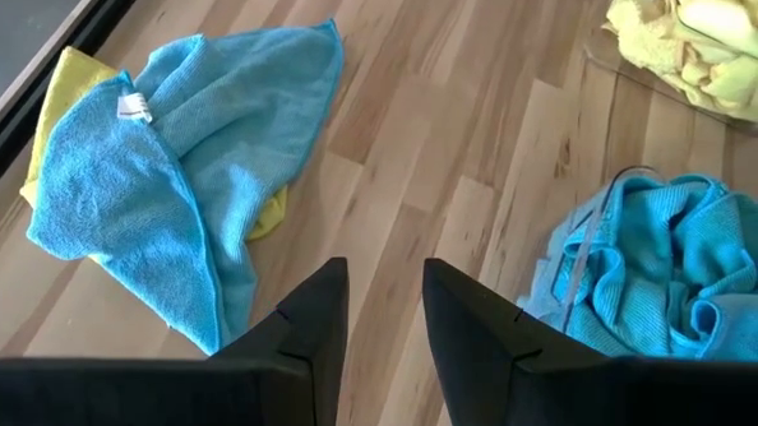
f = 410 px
If the teal towel at x=155, y=190 is the target, which direction of camera turn would correct the aim, left or right?
1: left
2: right
1
If only the white tag at x=133, y=107 can be moved, which way, right or left, should it go in the camera image to line up with the gripper?
1: left
2: right
2
